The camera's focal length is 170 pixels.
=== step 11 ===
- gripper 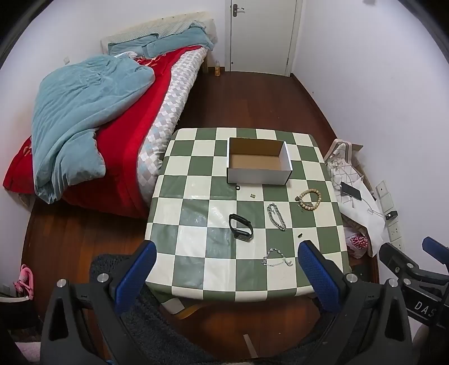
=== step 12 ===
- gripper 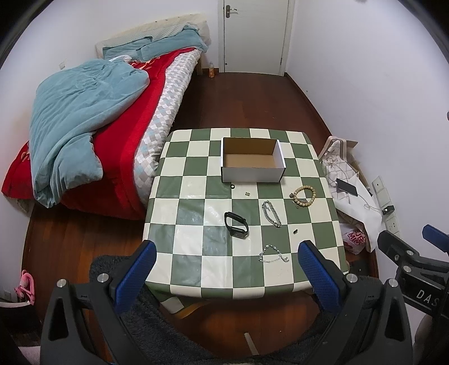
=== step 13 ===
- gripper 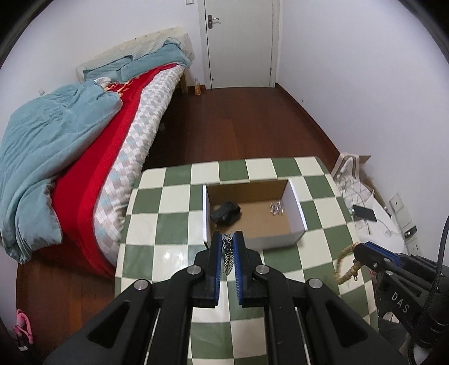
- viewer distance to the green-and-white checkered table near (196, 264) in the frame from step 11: 38.9 cm
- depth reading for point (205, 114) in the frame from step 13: 154.2 cm
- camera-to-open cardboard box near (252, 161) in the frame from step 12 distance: 56.3 cm
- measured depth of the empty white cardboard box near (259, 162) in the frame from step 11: 55.3 cm
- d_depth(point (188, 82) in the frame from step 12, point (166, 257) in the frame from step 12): 66.4 cm
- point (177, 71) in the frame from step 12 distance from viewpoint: 100.1 cm
